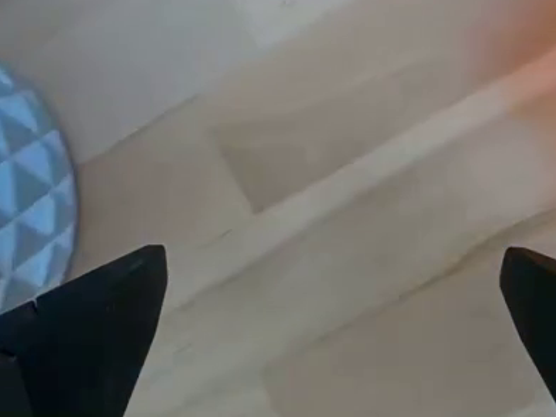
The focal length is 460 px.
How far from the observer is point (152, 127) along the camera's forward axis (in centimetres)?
16.4

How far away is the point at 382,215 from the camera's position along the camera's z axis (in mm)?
152

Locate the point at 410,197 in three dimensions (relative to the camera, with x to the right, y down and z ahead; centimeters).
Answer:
(4.4, -0.4, 15.0)

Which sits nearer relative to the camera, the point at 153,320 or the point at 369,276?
the point at 153,320

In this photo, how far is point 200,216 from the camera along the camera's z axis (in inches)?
6.38

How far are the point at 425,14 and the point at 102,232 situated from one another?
0.136 m

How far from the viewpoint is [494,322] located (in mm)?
147

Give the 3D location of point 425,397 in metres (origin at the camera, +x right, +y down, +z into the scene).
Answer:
(0.049, 0.062, 0.151)

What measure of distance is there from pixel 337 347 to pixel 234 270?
0.143 ft

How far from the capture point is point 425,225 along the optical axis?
0.490 feet

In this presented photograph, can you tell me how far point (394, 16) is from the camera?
150 millimetres

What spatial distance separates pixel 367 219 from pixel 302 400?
66mm

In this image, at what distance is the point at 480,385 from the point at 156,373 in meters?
0.110

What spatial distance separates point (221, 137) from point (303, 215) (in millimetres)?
39

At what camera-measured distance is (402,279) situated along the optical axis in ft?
0.496

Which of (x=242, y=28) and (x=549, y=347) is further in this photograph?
(x=242, y=28)

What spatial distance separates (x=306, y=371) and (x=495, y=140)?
9.9cm

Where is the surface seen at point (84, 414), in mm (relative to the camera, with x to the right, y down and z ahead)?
(-32, 34, 76)

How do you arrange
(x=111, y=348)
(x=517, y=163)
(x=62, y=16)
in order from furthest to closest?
(x=62, y=16) → (x=517, y=163) → (x=111, y=348)

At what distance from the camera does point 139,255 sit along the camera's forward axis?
10.1cm

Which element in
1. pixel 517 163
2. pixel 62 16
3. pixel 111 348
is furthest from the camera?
pixel 62 16

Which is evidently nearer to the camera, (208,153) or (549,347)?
(549,347)

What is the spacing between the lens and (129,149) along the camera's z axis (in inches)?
6.54
